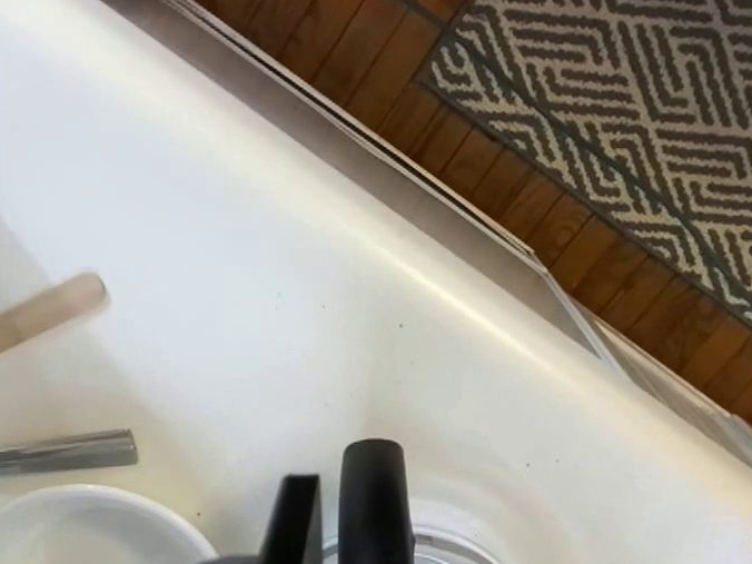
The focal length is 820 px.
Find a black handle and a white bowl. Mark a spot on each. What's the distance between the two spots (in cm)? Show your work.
Black handle: pixel (376, 525), depth ~ 31.5 cm
White bowl: pixel (79, 540), depth ~ 42.8 cm
Offset in the image plane ~ 15.9 cm
Depth offset = 42.8 - 31.5 = 11.3 cm
Distance = sqrt(offset in the image plane**2 + depth offset**2) = sqrt(15.9**2 + 11.3**2) = 19.5 cm
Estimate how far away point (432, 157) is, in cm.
124.8
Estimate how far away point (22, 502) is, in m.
0.384
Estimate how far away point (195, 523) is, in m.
0.427
